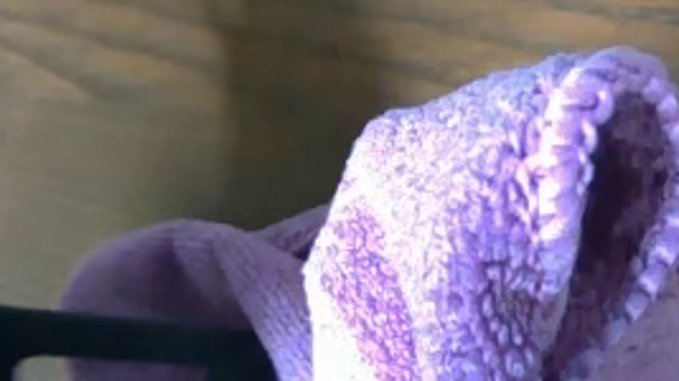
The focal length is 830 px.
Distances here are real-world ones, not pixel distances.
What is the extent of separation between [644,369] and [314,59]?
0.491ft

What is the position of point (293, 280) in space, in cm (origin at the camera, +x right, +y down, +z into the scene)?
(-1.1, 2.4, 23.2)

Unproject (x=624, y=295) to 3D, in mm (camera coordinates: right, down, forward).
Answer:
(30, 11, 85)

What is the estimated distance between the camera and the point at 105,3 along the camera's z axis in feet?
1.09

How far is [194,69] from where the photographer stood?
29.6 centimetres

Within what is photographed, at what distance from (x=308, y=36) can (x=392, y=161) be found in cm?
16.0

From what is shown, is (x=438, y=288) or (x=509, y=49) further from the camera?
(x=509, y=49)

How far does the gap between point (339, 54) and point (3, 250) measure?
0.17m

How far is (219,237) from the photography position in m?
0.24

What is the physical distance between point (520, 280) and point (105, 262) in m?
0.20

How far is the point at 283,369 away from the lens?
22.6 cm

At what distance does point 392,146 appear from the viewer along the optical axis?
116mm

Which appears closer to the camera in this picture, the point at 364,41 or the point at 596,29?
the point at 596,29

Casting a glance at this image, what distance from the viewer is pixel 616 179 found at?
0.09 metres

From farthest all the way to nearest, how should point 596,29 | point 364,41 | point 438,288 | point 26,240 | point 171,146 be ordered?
point 26,240
point 171,146
point 364,41
point 596,29
point 438,288

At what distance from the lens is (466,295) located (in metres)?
0.08

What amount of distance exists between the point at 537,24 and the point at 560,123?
0.478 feet

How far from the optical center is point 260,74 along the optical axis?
276 millimetres

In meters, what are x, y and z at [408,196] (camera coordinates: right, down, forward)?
(0.009, 0.001, 0.101)

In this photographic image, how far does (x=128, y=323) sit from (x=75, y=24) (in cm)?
17.1

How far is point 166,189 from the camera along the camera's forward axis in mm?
295

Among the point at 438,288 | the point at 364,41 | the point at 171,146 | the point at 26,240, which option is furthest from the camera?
the point at 26,240

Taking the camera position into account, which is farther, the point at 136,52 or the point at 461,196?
the point at 136,52
